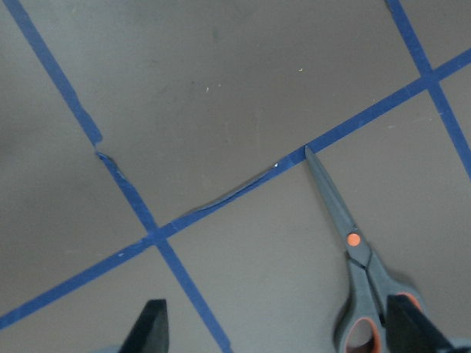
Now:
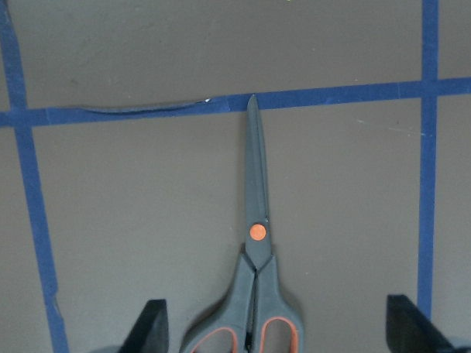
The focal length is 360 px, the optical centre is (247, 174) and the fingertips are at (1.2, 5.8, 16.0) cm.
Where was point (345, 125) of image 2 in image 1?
[381, 134]
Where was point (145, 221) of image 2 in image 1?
[269, 267]
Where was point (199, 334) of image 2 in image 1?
[344, 331]
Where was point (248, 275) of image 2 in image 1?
[361, 273]
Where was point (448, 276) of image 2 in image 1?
out of view
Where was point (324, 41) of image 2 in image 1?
[339, 85]
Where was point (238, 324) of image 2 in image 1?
[369, 312]
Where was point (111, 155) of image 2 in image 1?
[227, 233]
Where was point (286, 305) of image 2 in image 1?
[398, 282]
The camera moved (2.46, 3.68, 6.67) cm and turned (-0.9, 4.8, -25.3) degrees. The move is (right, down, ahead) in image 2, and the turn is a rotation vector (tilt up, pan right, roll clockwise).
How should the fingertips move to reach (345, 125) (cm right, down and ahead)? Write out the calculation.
Same point in image 1: (381, 134)
Lens distortion: small
Corrected for the turn = (381, 134) rotated by (0.9, -4.8, 25.3) degrees = (354, 183)
Parallax in y = 183 - 125 = 58 px
Pixels from centre = 183 - 174 = 9 px
Depth = (focal length * move down - pixels from centre * move ahead) / parallax = (360 * 3.68 - 9 * 6.67) / 58 = (1324.8 - 60.03) / 58 = 1264.77 / 58 = 21.8 cm
Right of the camera = (x - centre x) * depth / focal length = (345 - 247) * 21.8 / 360 = 5.9 cm
Down from the camera = (y - centre y) * depth / focal length = (125 - 174) * 21.8 / 360 = -3.0 cm
From the fingertips = (right, down, depth) - fingertips = (5.9, -3.0, 21.8) - (1.2, 5.8, 16.0) = (4.7, -8.8, 5.8) cm
If I closed now, would that point be between the fingertips? no
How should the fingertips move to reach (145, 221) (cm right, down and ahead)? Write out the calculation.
Same point in image 1: (269, 267)
Lens distortion: small
Corrected for the turn = (269, 267) rotated by (0.9, -4.8, 25.3) degrees = (199, 255)
Parallax in x = 199 - 145 = 54 px
Pixels from centre = 199 - 247 = -48 px
Depth = (focal length * move right - pixels from centre * move ahead) / parallax = (360 * 2.46 - (-48) * 6.67) / 54 = (885.6 - (-320.16)) / 54 = 1205.76 / 54 = 22.3 cm
Right of the camera = (x - centre x) * depth / focal length = (145 - 247) * 22.3 / 360 = -6.3 cm
Down from the camera = (y - centre y) * depth / focal length = (221 - 174) * 22.3 / 360 = 2.9 cm
From the fingertips = (right, down, depth) - fingertips = (-6.3, 2.9, 22.3) - (1.2, 5.8, 16.0) = (-7.5, -2.9, 6.3) cm
If I closed now, would that point be between the fingertips? no
